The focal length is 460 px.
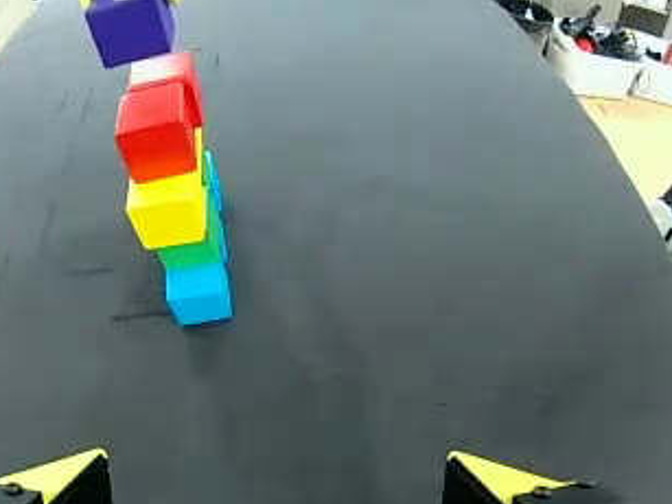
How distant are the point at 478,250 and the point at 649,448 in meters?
0.165

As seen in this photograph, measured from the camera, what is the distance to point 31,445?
0.203 meters

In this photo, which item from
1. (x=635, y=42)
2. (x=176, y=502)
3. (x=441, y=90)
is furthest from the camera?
(x=635, y=42)

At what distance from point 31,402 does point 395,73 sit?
0.388 metres

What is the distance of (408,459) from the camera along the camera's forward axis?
21.0 centimetres

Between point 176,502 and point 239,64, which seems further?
point 239,64

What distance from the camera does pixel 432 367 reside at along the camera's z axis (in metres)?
0.239

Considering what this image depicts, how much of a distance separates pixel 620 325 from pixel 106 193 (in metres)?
0.371

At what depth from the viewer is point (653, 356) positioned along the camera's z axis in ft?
0.787

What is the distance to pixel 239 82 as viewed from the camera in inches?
15.46

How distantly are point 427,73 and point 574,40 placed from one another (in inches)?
67.57

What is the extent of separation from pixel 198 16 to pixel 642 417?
0.576m

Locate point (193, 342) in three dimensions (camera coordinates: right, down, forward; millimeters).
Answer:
(-79, 51, 246)

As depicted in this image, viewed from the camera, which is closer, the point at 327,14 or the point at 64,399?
the point at 64,399

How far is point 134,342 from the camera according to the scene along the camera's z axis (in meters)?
0.245

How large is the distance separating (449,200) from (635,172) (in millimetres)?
1600

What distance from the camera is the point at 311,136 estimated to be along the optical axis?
345mm

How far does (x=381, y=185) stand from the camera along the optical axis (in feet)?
1.034

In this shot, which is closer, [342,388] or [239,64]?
[342,388]

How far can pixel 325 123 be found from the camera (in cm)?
35.5

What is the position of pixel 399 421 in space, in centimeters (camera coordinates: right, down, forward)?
(3.4, 8.5, 22.2)

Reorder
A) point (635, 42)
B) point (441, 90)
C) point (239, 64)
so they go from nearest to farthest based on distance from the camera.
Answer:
1. point (441, 90)
2. point (239, 64)
3. point (635, 42)

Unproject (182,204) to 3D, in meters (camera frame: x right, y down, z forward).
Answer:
(-0.066, -0.021, 0.192)
